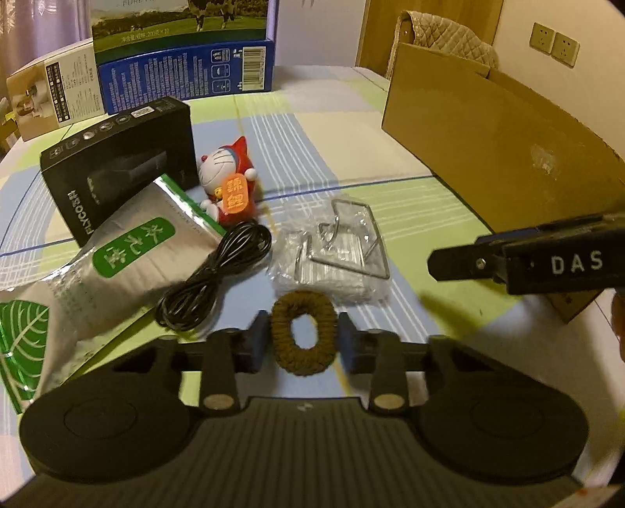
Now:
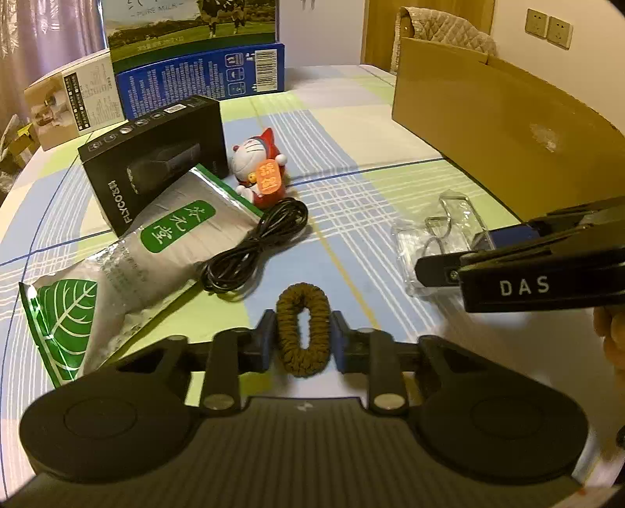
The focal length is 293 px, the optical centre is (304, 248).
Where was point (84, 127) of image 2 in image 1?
[64, 119]
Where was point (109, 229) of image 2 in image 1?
[72, 237]
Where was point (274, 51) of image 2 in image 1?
[263, 48]
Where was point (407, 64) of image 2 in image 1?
[402, 72]
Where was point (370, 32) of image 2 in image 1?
[368, 34]
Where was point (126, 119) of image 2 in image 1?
[105, 113]
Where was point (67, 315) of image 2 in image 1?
[23, 337]
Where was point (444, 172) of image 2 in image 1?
[432, 191]
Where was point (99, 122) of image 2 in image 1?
[79, 114]
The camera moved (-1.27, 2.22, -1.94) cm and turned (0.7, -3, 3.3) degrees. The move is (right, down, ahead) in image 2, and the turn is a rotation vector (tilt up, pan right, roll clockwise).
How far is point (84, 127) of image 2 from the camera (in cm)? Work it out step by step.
Match in image 1: (64, 119)
Lens distortion: too large to triangulate
Estimated depth: about 36.9 cm
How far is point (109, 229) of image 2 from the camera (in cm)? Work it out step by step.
Match in image 1: (72, 237)
Lens distortion: too large to triangulate
Estimated depth: about 22.9 cm
